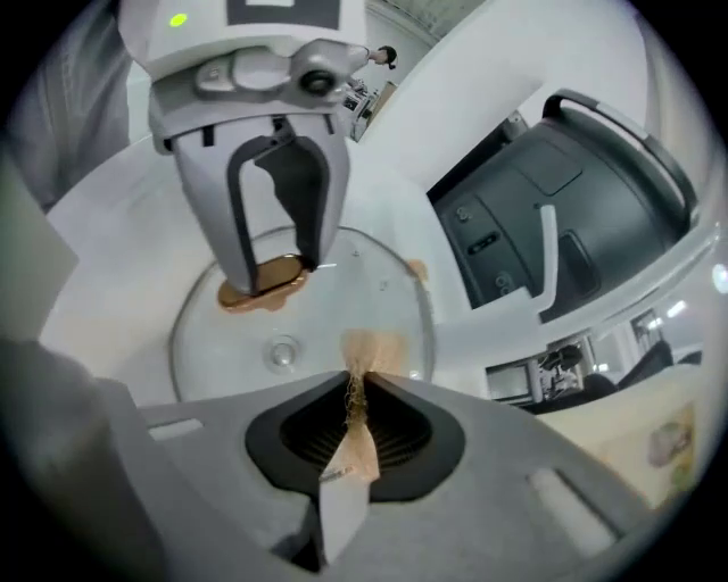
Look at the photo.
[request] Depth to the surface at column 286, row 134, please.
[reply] Approximately 7.2 cm.
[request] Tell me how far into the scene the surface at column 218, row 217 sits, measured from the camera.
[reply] Approximately 6.9 cm.
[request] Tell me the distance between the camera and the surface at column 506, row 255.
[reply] Approximately 31.3 cm.
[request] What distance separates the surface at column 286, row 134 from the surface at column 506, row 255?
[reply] Approximately 43.8 cm.
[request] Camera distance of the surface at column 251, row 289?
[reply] Approximately 10.0 cm.
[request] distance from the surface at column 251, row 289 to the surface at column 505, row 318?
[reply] Approximately 18.7 cm.
